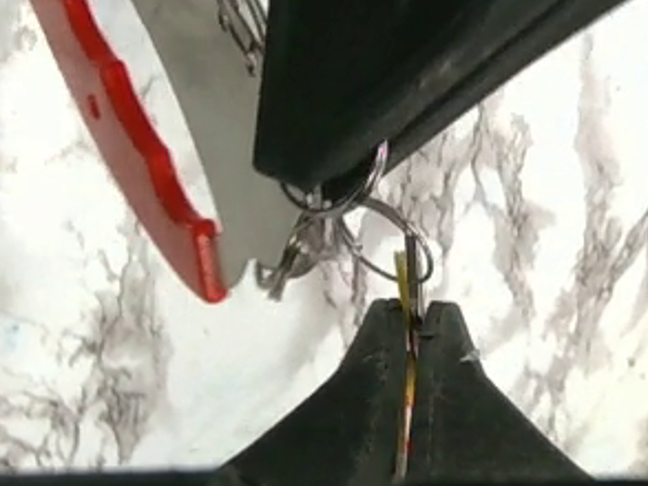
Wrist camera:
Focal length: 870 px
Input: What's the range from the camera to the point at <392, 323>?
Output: 13.2 centimetres
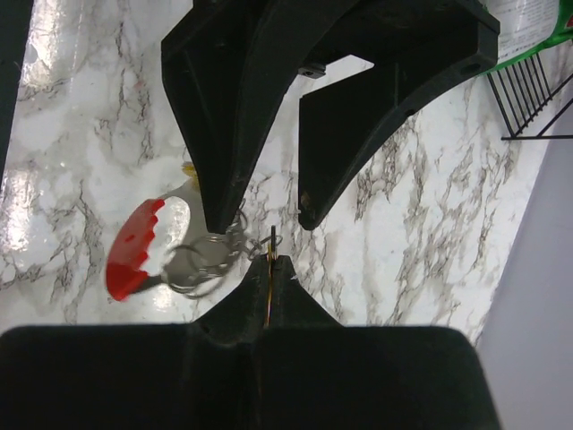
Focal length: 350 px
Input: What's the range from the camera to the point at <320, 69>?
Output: 19.3 centimetres
